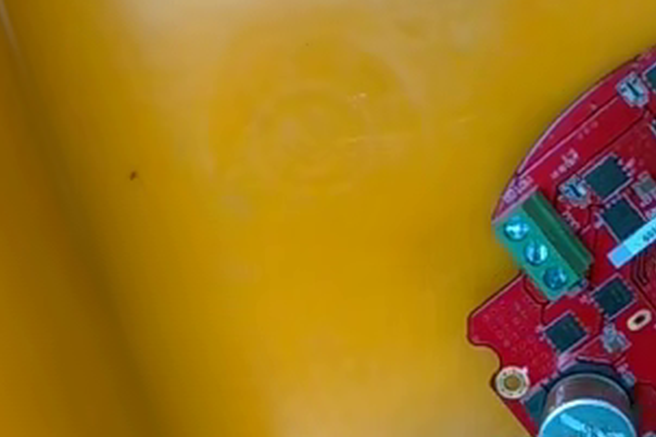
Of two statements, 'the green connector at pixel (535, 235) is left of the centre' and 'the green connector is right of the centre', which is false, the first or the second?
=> the first
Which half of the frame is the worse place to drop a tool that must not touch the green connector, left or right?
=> right
